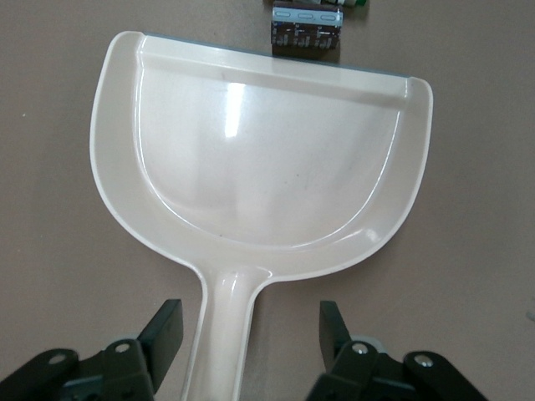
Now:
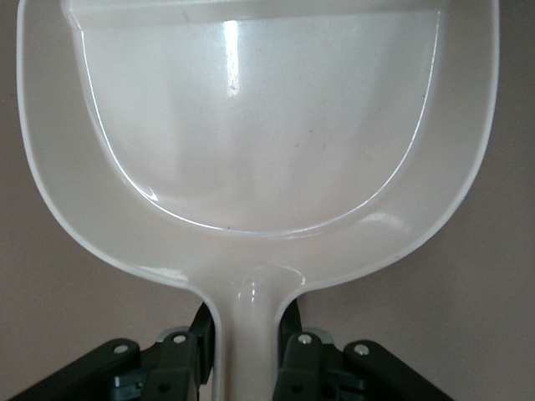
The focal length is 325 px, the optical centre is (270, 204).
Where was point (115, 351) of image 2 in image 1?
on the gripper
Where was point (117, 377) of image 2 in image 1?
on the gripper
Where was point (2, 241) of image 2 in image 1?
[57, 214]
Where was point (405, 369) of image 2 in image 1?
on the gripper
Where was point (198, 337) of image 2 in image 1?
on the gripper
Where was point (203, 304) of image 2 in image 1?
on the gripper
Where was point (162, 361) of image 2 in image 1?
on the gripper
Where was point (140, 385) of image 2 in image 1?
on the gripper
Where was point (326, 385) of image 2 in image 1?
on the gripper
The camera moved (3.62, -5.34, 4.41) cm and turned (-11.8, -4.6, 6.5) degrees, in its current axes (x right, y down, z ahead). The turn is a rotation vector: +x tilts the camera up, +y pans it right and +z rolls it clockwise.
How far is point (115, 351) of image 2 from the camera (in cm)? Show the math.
Same point in image 1: it moves with the camera, so can't triangulate
Depth by eye: about 10.8 cm
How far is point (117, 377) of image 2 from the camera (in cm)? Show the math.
Same point in image 1: it moves with the camera, so can't triangulate
Depth by eye: about 10.3 cm
